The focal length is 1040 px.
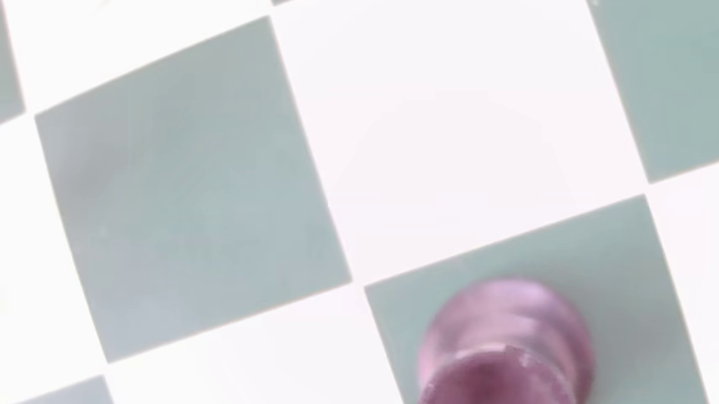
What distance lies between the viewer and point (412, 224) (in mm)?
129

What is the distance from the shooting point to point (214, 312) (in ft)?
0.44

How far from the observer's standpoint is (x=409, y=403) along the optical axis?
129mm

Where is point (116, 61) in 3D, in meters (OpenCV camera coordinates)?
(-0.034, -0.019, 0.136)

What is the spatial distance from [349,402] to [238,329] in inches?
0.68

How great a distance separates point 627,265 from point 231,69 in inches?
2.22

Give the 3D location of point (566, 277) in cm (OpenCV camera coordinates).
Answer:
(2.5, 0.9, 12.6)

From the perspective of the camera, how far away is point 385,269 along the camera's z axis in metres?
0.13

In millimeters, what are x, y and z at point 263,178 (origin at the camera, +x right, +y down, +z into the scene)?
(-12, -3, 132)

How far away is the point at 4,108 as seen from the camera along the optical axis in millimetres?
139

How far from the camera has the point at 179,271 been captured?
13.4 cm

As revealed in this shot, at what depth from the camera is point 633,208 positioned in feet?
0.41

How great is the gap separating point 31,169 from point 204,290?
3.1cm

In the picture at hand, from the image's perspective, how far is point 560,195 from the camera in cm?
12.6

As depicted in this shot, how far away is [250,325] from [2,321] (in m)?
0.04

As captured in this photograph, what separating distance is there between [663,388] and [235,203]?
0.195 feet

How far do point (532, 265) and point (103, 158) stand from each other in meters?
0.06

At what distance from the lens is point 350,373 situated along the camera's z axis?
13.1 centimetres
